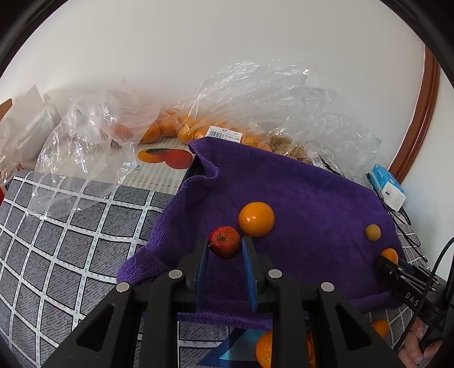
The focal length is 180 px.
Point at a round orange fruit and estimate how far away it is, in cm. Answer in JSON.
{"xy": [256, 217], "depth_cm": 15.2}
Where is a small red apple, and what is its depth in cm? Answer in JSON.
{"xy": [224, 239], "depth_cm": 11.1}
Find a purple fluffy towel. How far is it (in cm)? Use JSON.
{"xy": [317, 242], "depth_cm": 17.6}
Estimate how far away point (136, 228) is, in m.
0.142
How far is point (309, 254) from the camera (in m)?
0.161
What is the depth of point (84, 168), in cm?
16.1
